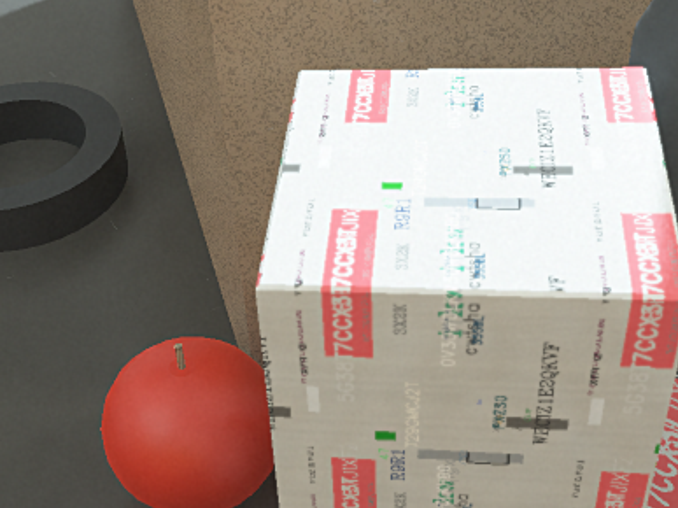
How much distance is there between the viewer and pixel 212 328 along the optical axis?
49.2cm

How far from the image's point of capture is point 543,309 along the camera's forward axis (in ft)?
0.700

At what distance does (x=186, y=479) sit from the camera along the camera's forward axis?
0.382 metres

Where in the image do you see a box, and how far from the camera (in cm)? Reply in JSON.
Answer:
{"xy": [466, 386], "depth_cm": 22.8}

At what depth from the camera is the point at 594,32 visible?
38.8cm

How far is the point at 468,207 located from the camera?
231mm

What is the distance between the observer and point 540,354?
0.724 feet

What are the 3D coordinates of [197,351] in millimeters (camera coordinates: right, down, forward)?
(-49, 33, 399)

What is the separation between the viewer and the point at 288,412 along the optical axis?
23.7cm

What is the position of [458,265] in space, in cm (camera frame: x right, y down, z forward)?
(2.1, 0.2, 21.8)

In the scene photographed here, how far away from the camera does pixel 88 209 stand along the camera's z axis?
546 mm
